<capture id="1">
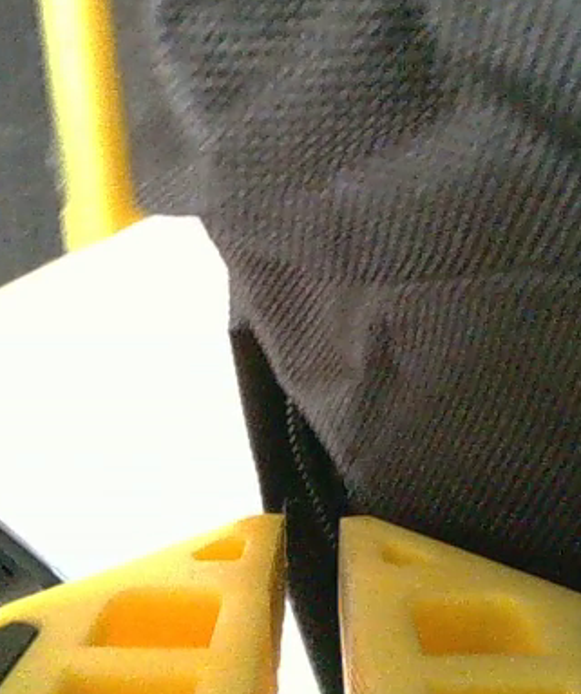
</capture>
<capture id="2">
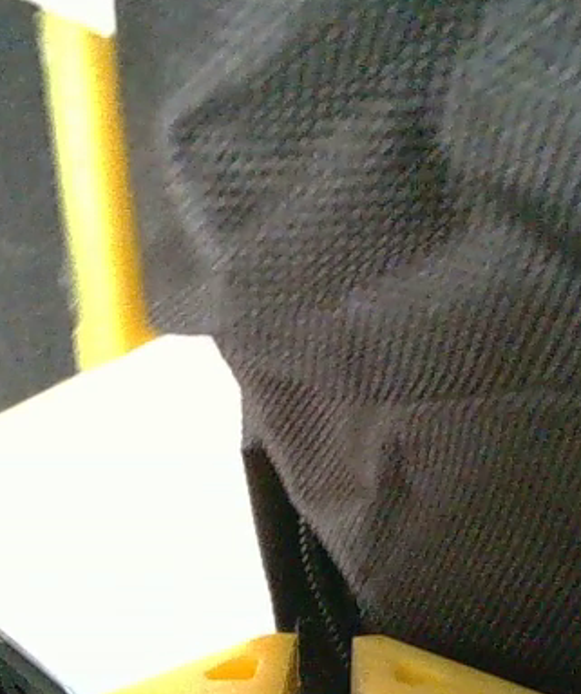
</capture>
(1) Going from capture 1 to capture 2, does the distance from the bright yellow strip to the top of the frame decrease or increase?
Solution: increase
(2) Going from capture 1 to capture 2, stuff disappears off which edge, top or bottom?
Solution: bottom
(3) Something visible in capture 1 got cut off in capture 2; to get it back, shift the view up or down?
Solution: down
